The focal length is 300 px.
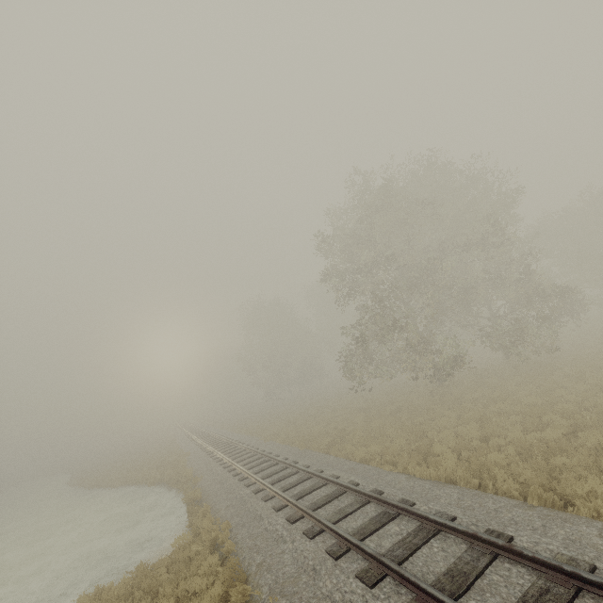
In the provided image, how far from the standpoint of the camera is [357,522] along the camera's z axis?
7.65 meters

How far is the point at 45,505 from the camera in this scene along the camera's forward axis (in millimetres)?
27406

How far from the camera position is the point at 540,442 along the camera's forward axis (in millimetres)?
9820

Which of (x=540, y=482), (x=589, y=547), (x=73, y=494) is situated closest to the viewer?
(x=589, y=547)

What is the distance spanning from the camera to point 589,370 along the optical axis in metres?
14.3

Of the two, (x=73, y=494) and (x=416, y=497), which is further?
(x=73, y=494)

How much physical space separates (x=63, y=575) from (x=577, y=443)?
63.3 feet

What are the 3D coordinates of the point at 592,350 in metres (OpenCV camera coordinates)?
(17.94, 2.99, 18.61)

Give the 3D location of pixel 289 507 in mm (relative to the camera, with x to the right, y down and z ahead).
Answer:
(-378, 6609, 9680)

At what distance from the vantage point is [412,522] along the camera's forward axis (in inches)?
274

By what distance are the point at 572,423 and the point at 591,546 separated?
239 inches

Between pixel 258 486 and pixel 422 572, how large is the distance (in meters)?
8.49

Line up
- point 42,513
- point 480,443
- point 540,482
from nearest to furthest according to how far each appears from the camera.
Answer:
point 540,482 < point 480,443 < point 42,513

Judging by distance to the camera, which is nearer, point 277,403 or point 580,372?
point 580,372

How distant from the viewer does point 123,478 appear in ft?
82.6

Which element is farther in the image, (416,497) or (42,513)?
(42,513)

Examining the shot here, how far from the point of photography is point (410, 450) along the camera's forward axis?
12344 mm

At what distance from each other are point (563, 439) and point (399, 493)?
5.26 metres

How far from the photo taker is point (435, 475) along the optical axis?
364 inches

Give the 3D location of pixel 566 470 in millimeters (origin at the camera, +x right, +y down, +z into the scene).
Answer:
(6787, 4328, 7715)

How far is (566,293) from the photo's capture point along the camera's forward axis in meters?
21.0
